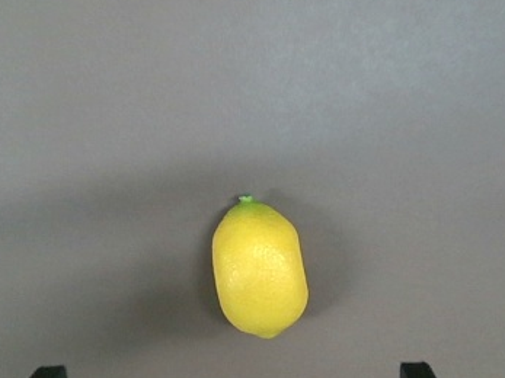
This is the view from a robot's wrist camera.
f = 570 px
Query: Give an estimate of the overall length of the lemon. (Unit: metres) Round it. Just the number.
Result: 0.09
Query: Along the viewing direction, how far away is the lemon, in metres? Round it. Just the number.
Result: 0.34
Query: How much jaw opening does the lemon require, in metres? Round it. Just the number.
Result: 0.06
